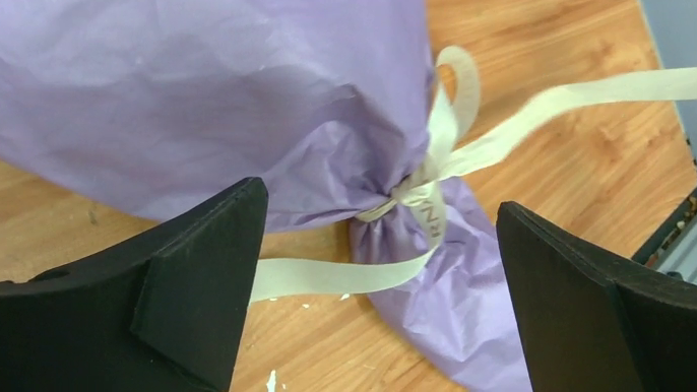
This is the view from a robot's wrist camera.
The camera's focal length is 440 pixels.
**Estimate how far the cream ribbon sits to the left or right of the gripper tips. Round it.**
Left 2 in

**Say the depth of the cream ribbon. Round it.**
10 in

